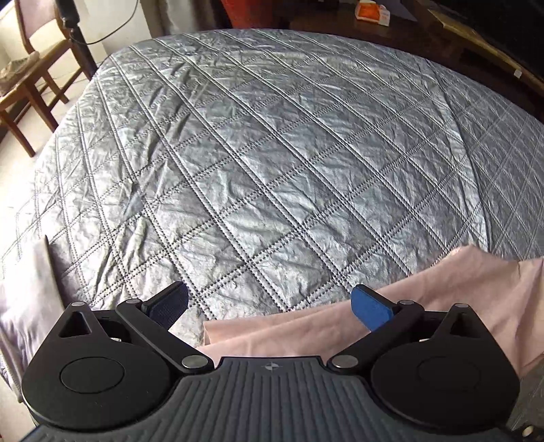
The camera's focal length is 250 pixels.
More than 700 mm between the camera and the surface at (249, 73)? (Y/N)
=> N
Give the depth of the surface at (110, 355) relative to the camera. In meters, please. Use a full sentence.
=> Along the camera's viewing axis, the surface at (110, 355) is 0.055 m out.
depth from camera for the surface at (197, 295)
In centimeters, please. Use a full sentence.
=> Looking through the camera, the surface at (197, 295) is about 19.9 cm away.
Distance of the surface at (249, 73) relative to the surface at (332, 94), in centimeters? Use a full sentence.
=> The 3D distance between the surface at (332, 94) and the surface at (249, 73) comes to 12.2 cm.
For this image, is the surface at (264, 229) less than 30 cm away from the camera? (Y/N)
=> Y
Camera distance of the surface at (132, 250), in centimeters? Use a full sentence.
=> The estimated depth of the surface at (132, 250) from the camera is 21.3 cm.
